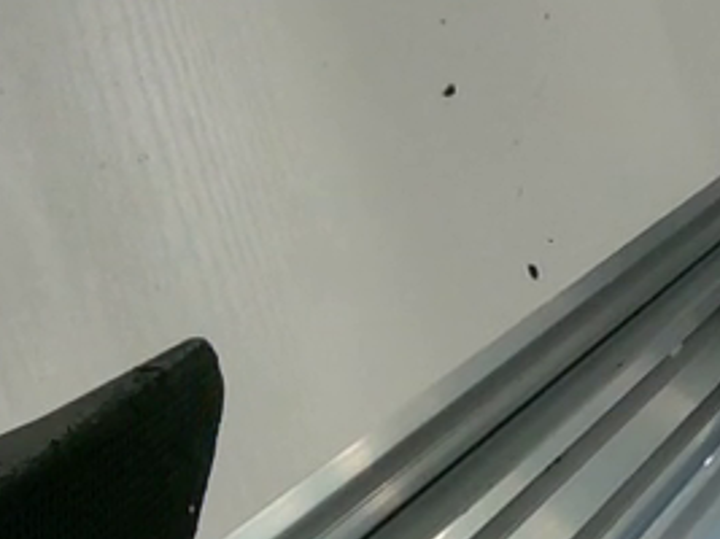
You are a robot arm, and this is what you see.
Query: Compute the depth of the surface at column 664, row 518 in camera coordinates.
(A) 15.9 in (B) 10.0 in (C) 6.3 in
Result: A
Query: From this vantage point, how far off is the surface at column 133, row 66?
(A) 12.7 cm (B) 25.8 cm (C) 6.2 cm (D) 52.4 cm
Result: B
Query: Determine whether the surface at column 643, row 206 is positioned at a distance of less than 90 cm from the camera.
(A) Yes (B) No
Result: A
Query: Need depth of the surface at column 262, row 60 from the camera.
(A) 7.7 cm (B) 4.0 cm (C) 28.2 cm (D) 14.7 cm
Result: C
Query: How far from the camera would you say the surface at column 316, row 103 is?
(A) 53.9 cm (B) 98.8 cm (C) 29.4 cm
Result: C
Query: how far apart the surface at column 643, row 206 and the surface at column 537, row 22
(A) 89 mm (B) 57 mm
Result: A
